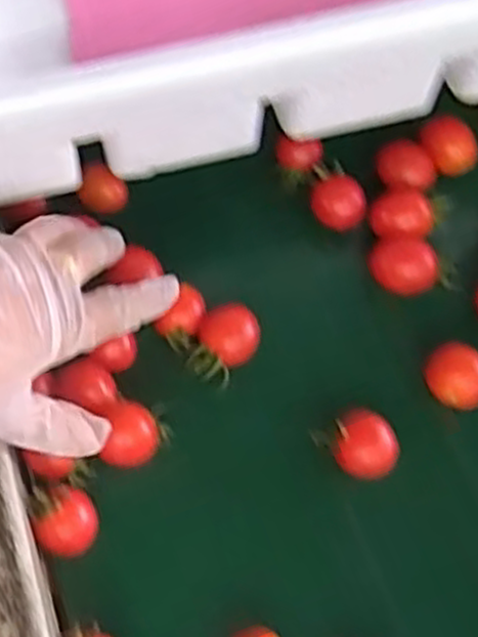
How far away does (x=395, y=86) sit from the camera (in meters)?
0.400

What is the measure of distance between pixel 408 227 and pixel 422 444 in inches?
4.40

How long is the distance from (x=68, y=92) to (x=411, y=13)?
160mm

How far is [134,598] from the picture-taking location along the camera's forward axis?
1.207 feet

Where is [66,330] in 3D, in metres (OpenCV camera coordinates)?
(-0.072, 0.005, 0.335)

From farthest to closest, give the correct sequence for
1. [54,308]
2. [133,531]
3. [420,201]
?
[420,201] > [133,531] > [54,308]

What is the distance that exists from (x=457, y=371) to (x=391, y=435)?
0.046 m

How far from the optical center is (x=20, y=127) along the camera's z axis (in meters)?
0.348

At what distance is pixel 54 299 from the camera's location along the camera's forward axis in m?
0.336

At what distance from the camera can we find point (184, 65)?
0.359 m

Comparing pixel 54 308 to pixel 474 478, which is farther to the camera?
pixel 474 478

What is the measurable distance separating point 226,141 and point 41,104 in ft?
0.305

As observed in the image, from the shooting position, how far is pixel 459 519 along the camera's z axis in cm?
38.5

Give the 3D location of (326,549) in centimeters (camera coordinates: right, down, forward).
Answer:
(3.7, 10.3, 38.0)

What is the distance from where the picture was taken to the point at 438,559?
37.6 cm

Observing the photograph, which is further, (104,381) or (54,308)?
(104,381)

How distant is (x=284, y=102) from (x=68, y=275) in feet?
0.429

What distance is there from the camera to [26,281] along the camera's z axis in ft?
1.079

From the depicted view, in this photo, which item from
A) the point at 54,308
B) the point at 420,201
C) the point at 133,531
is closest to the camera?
the point at 54,308

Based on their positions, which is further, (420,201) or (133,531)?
(420,201)

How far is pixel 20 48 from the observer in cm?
41.6

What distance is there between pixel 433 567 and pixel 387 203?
0.587 feet

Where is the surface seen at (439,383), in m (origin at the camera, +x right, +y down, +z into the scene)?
(0.092, 0.030, 0.403)
